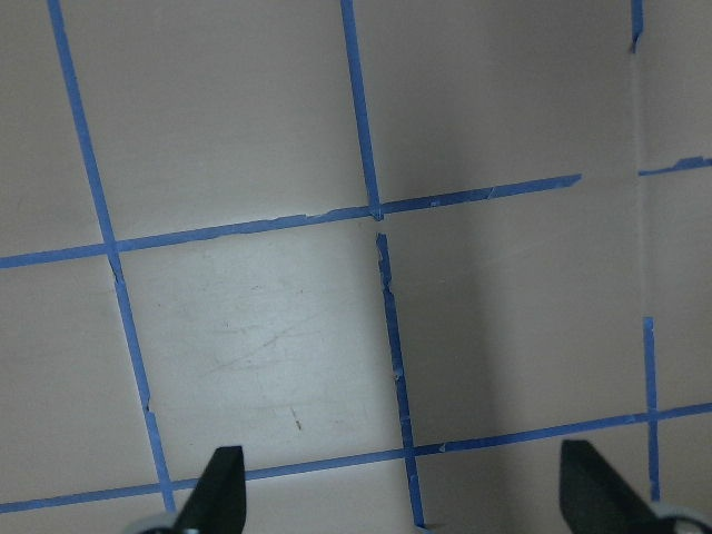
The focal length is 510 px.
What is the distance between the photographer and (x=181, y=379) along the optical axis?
48.6cm

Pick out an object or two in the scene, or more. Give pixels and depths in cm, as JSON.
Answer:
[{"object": "table", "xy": [407, 506], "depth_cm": 51.6}]

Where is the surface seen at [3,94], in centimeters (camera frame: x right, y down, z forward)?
(-30.5, -14.7, 43.6)

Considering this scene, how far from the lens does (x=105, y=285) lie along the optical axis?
46.8 cm

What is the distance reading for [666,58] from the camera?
445 mm

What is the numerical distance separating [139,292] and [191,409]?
0.403 ft

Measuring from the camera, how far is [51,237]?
0.459 meters

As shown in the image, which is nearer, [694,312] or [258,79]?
[258,79]

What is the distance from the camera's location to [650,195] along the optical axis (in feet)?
1.528

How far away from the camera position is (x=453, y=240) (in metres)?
0.469

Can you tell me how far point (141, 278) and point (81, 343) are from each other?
0.086 metres

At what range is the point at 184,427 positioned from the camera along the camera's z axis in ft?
1.624

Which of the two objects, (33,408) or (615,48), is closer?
(615,48)

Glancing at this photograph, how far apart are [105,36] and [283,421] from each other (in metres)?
0.376

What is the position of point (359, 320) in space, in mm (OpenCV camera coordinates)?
(-1, 51, 481)

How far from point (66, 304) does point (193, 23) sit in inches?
10.78

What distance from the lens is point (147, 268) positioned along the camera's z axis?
1.530ft
